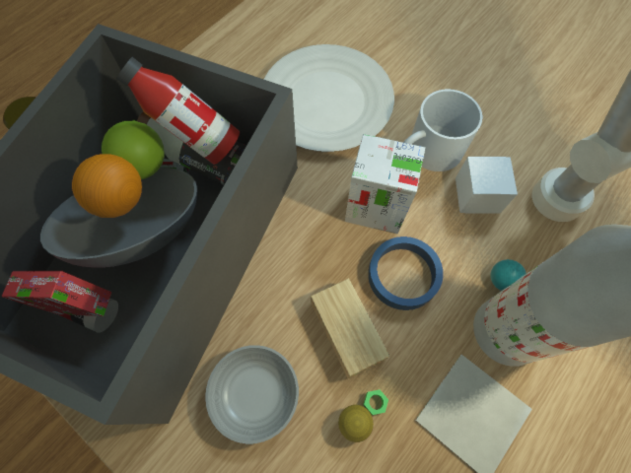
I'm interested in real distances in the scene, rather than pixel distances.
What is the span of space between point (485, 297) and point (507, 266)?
52 millimetres

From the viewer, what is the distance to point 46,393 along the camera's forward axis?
36.8 cm

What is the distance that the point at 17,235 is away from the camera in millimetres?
518

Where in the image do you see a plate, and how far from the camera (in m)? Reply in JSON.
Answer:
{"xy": [334, 96], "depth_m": 0.700}

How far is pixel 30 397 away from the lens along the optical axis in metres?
1.26

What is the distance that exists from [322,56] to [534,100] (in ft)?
1.15

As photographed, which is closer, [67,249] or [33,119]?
[33,119]

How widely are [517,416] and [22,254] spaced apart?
2.061 ft

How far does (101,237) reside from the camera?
21.86 inches

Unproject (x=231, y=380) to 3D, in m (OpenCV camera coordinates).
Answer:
(-0.102, 0.175, 0.529)

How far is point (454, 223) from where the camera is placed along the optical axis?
2.025 feet

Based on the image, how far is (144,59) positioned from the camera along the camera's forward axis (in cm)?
53.7

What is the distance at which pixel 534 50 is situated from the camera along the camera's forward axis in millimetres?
743

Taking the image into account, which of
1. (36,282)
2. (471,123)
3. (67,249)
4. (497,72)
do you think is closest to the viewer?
(36,282)

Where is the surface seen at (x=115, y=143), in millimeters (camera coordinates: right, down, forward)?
(-240, -112, 523)

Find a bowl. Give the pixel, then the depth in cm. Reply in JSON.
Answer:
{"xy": [123, 231], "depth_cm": 56.1}

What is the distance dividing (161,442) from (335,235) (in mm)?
335

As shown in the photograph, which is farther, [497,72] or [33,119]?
[497,72]

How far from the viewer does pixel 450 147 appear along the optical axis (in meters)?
0.59
